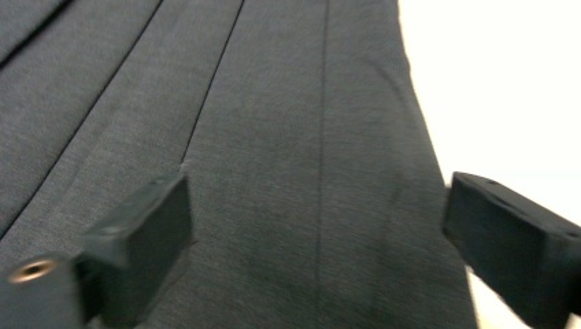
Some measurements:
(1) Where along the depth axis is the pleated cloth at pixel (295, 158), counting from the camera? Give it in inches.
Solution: 6 in from the camera.
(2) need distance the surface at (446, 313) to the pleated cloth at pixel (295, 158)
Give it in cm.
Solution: About 10 cm, straight-line.
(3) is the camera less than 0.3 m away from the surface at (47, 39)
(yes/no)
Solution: Yes
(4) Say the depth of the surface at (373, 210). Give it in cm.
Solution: It's 14 cm away.
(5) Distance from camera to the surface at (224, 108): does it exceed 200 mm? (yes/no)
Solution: No
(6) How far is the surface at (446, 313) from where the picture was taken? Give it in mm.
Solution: Its depth is about 123 mm.
